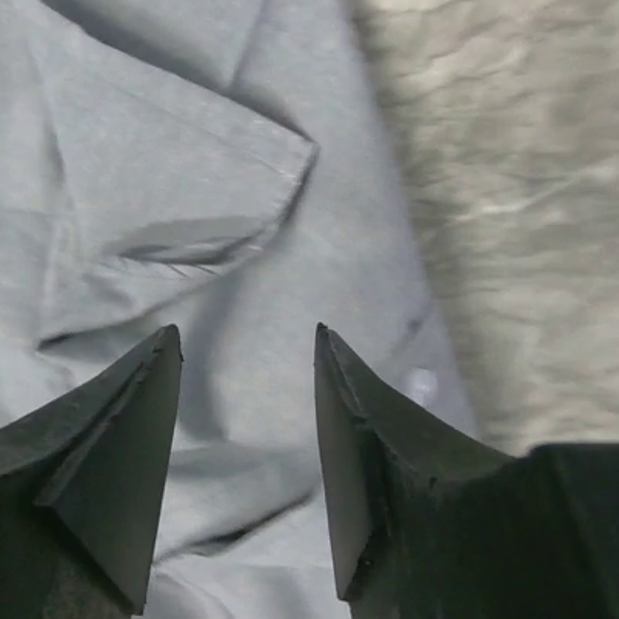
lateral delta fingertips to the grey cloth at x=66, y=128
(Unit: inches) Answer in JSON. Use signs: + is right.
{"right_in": -2.7}

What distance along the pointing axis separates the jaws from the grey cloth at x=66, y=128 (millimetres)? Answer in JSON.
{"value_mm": 101}

